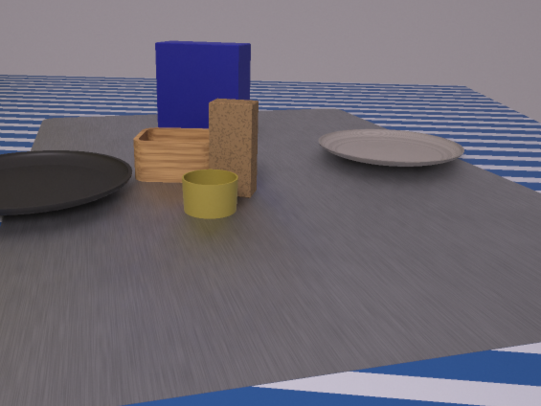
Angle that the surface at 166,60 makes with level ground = 90 degrees
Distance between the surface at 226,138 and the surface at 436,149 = 11 in
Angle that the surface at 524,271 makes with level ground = 0 degrees
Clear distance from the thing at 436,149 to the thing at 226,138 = 5 in
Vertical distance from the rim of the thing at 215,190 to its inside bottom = 1 in
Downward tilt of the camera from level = 19 degrees
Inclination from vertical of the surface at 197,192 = 2 degrees
